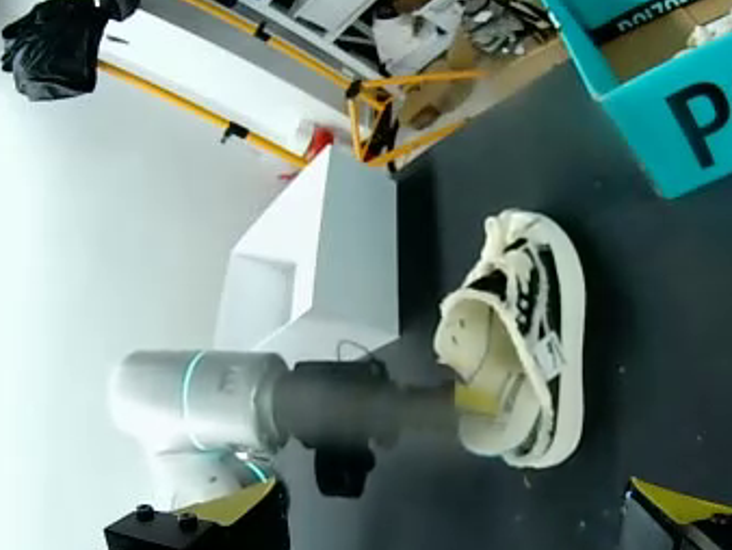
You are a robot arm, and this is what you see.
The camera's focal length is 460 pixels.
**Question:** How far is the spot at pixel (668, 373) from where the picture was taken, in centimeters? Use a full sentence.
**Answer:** The spot at pixel (668, 373) is at a depth of 31 centimeters.

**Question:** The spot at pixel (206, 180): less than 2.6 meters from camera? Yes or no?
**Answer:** Yes

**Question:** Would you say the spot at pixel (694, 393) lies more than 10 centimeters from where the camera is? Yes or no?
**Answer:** Yes

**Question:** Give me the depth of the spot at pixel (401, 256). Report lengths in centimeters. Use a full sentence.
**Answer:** From the lens, the spot at pixel (401, 256) is about 68 centimeters away.

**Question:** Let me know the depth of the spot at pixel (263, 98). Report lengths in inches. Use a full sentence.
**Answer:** The z-distance from the camera to the spot at pixel (263, 98) is 88 inches.

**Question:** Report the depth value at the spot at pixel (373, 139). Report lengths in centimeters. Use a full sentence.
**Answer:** The z-distance from the camera to the spot at pixel (373, 139) is 231 centimeters.

